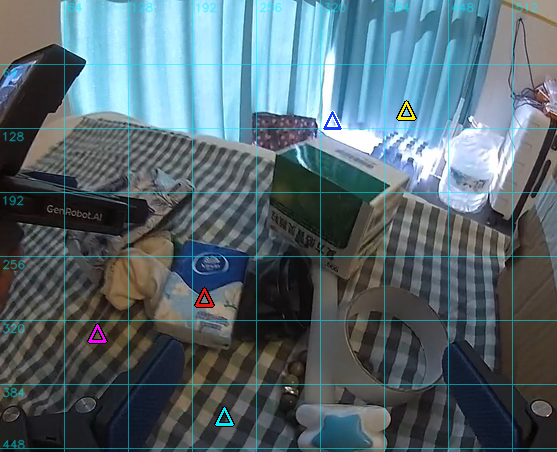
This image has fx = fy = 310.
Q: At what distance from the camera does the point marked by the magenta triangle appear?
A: approx. 221 mm
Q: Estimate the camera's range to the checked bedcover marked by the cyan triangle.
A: approx. 178 mm
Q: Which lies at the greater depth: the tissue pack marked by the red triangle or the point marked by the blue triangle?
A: the point marked by the blue triangle
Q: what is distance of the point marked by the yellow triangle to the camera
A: approx. 1761 mm
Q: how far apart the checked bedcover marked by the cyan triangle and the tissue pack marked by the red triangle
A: approx. 82 mm
